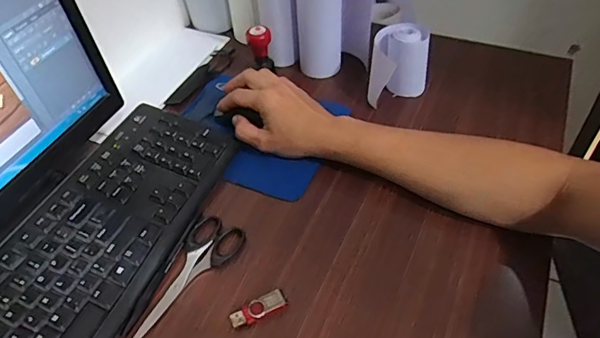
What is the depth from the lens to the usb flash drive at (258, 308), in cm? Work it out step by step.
Edges: (231, 323), (284, 294)
Physical size across the view ≈ 5.5 cm
Size in the image = √((284 − 231)² + (323 − 294)²) = 60 px
Focal length ≈ 460 px
Distance from the camera = focal length × physical size ÷ size in the image = 460 × 5.5 ÷ 60 = 42.2 cm
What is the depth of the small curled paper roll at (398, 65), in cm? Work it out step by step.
Edges: (384, 27), (376, 108)
Physical size across the view ≈ 10.6 cm
Size in the image = √((384 − 376)² + (108 − 27)²) = 81 px
Distance from the camera = focal length × physical size ÷ size in the image = 460 × 10.6 ÷ 81 = 60.2 cm
